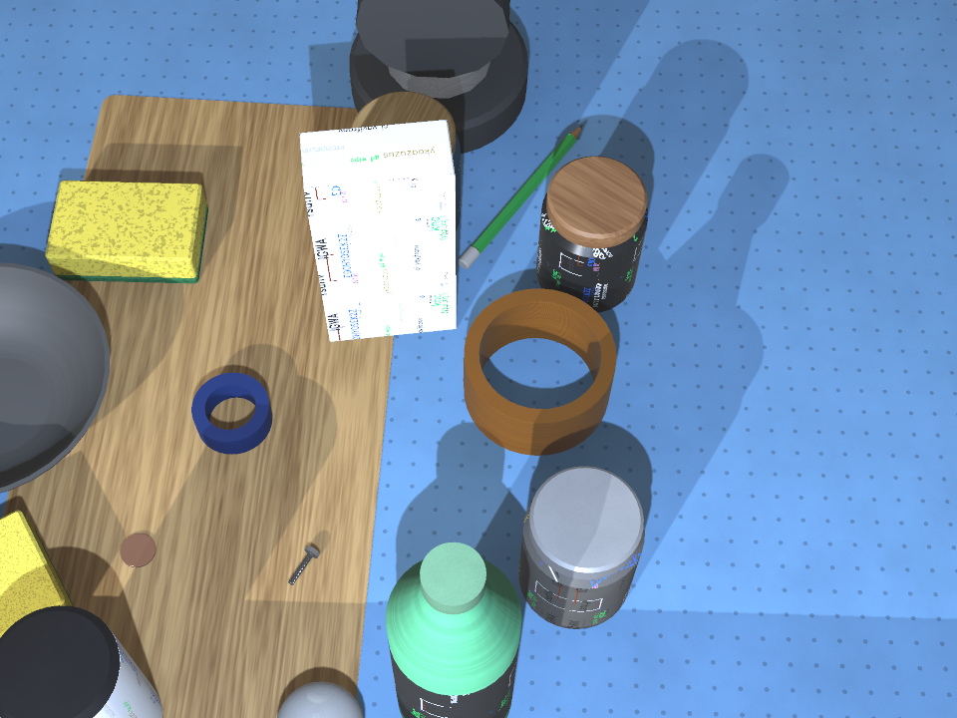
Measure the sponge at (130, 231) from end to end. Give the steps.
Physical span ≈ 10.1 cm
Opposite edges: (49, 229), (204, 233)
Span in the image = √((204 - 49)² + (233 - 229)²) = 155 px
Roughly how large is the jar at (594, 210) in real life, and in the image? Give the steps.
Physical span ≈ 9.3 cm
Opposite edges: (577, 298), (606, 157)
Span in the image = √((606 - 577)² + (298 - 157)²) = 144 px
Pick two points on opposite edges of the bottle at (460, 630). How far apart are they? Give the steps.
Physical span ≈ 6.4 cm
Opposite edges: (387, 630), (519, 630)
Span in the image = 519 - 387 = 132 px
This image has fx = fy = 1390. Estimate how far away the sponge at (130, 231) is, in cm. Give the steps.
Distance = focal length · physical span / span in the image = 1390 · 10.1 / 155 = 90.6 cm
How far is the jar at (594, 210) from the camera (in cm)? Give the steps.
Distance = focal length · physical span / span in the image = 1390 · 9.3 / 144 = 89.8 cm
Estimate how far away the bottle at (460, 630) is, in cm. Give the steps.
Distance = focal length · physical span / span in the image = 1390 · 6.4 / 132 = 67.4 cm
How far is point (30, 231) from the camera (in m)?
0.955
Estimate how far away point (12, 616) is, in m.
0.789
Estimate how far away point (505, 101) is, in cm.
97.0
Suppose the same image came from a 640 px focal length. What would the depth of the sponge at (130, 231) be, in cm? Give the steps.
Distance = focal length · physical span / span in the image = 640 · 10.1 / 155 = 41.7 cm
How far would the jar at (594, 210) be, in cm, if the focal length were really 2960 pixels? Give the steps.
Distance = focal length · physical span / span in the image = 2960 · 9.3 / 144 = 191.2 cm
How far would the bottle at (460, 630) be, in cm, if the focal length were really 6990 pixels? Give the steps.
Distance = focal length · physical span / span in the image = 6990 · 6.4 / 132 = 338.9 cm
